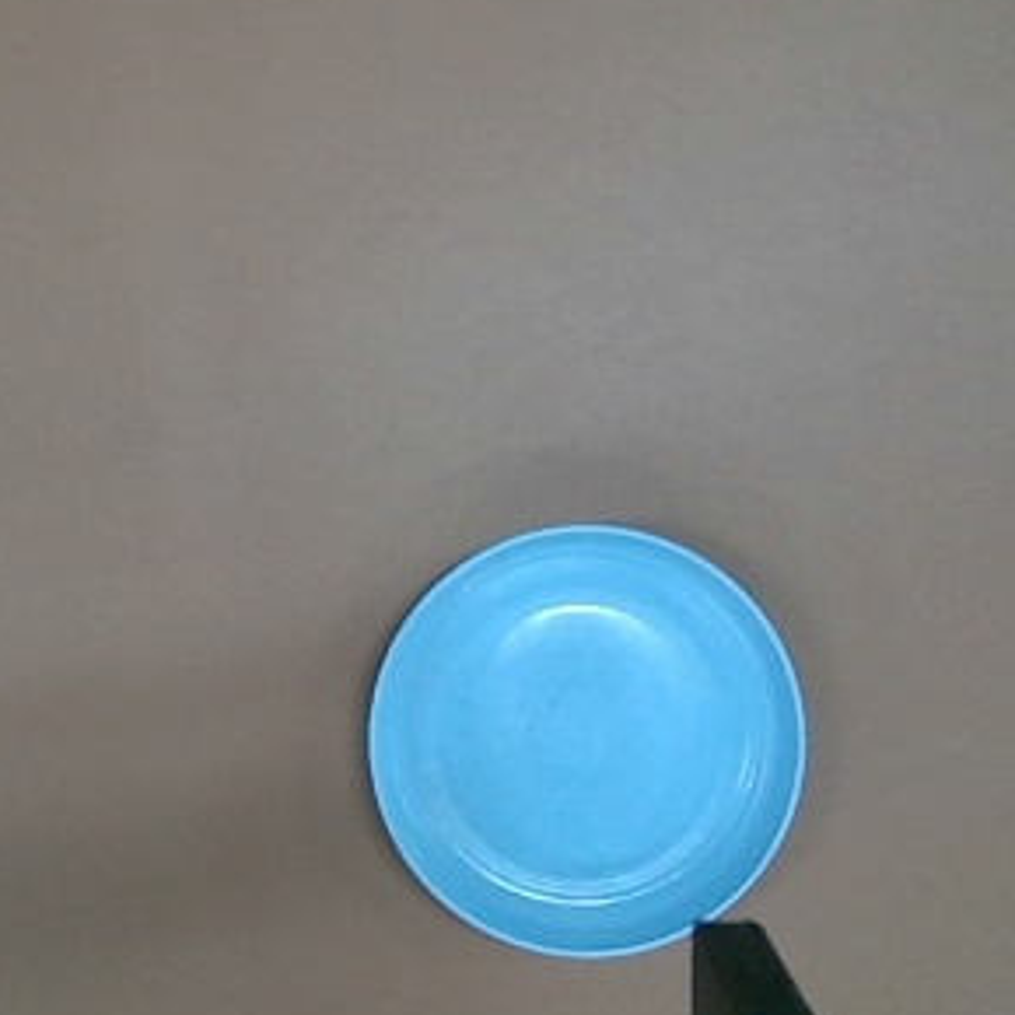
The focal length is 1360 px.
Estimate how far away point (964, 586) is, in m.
0.633
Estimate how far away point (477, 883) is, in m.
0.627
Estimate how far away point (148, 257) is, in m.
0.649
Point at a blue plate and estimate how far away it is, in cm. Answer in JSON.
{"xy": [589, 740], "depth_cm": 63.5}
